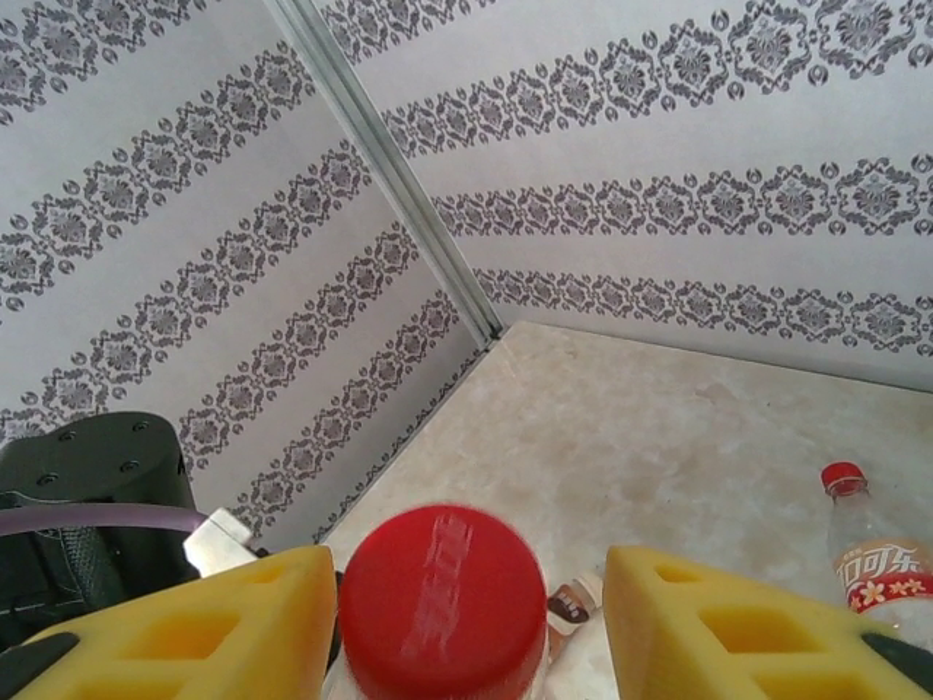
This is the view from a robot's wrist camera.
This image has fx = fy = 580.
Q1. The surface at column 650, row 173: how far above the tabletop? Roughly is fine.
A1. 24 cm

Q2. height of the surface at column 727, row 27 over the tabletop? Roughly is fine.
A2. 36 cm

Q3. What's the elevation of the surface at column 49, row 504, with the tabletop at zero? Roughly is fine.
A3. 43 cm

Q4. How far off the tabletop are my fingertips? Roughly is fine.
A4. 43 cm

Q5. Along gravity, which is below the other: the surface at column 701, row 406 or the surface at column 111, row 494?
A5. the surface at column 701, row 406

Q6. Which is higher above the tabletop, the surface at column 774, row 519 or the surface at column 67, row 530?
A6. the surface at column 67, row 530

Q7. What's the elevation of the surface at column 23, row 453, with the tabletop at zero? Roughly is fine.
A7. 44 cm

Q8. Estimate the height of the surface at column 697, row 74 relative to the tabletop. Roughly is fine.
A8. 33 cm

